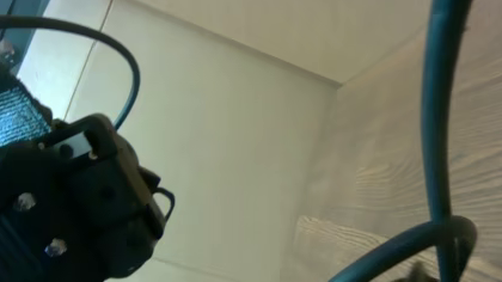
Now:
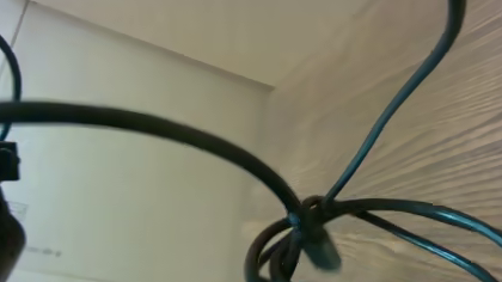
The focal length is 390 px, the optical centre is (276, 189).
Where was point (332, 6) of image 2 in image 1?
[415, 6]
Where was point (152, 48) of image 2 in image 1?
[224, 41]
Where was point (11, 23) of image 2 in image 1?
[99, 13]
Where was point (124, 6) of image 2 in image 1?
[204, 1]
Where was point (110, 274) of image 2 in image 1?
[172, 256]
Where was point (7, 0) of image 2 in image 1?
out of view
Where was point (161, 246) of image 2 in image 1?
[221, 234]
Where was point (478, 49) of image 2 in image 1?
out of view
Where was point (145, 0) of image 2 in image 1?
out of view
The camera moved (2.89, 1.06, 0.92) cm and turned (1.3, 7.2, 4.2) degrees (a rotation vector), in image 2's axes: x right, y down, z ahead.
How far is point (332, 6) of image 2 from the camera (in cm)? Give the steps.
In image 1: (415, 6)
Lens distortion: small
Without the rotation = (415, 6) rotated by (-1.3, -7.2, -4.2) degrees = (348, 15)
Parallax in x = 348 - 332 = 16 px
Pixels from centre = 348 - 276 = 72 px
Depth = (focal length * move right - pixels from centre * move ahead) / parallax = (390 * 2.89 - 72 * 0.92) / 16 = (1127.1 - 66.24) / 16 = 1060.86 / 16 = 66.3 cm
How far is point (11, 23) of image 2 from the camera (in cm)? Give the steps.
In image 1: (99, 13)
Lens distortion: small
Without the rotation = (99, 13) rotated by (-1.3, -7.2, -4.2) degrees = (25, 28)
Parallax in x = 25 - 11 = 14 px
Pixels from centre = 25 - 276 = -251 px
Depth = (focal length * move right - pixels from centre * move ahead) / parallax = (390 * 2.89 - (-251) * 0.92) / 14 = (1127.1 - (-230.92)) / 14 = 1358.02 / 14 = 97.0 cm
